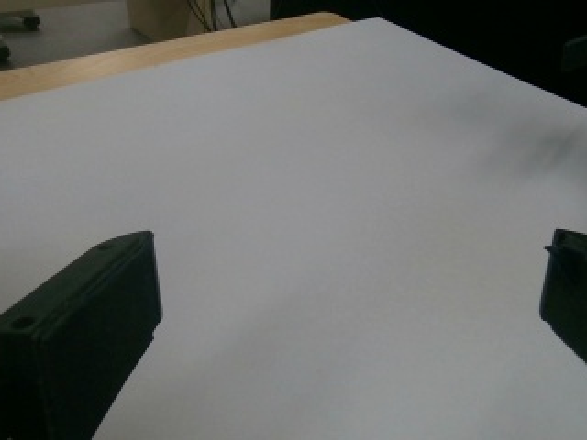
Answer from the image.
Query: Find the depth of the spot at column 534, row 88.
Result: roughly 51.0cm
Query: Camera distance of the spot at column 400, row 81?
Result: roughly 47.0cm
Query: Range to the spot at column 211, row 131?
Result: roughly 34.6cm
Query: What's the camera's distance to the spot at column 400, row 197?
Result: roughly 31.2cm
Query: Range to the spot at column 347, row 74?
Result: roughly 46.4cm
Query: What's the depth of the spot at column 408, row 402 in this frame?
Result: roughly 19.5cm
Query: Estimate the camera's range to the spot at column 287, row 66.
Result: roughly 45.9cm
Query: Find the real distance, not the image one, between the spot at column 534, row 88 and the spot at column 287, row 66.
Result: roughly 32.9cm
